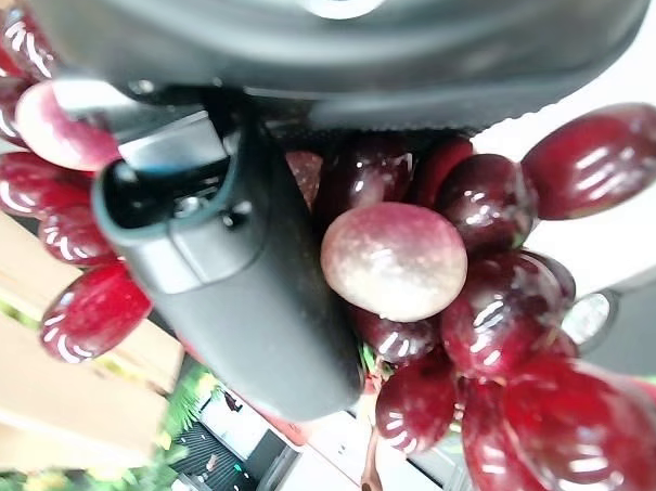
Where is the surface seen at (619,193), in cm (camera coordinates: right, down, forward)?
(6.7, -1.2, 7.5)

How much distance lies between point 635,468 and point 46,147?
0.14 metres

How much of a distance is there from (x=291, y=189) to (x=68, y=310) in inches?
2.80

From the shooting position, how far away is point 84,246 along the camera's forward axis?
8.8cm

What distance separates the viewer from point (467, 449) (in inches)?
3.18

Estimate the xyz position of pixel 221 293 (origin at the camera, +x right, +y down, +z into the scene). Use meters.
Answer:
(-0.020, 0.009, 0.060)

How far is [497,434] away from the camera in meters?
0.08

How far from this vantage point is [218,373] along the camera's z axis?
0.236 ft

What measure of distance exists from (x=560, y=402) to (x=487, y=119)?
0.06 m

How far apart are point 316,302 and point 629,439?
0.204 feet

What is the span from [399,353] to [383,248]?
3.1 cm

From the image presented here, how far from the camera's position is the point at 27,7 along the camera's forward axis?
77mm

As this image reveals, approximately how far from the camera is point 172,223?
53 mm

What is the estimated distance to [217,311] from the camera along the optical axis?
0.06m

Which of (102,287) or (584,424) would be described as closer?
(584,424)

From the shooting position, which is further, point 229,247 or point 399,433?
point 399,433

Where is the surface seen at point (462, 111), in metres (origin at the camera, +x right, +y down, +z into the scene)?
(0.025, -0.025, 0.062)

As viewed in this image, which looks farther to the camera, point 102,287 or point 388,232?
point 102,287

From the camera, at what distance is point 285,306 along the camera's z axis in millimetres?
66

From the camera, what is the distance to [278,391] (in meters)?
0.08

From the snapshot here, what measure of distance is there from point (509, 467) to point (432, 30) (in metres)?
0.09
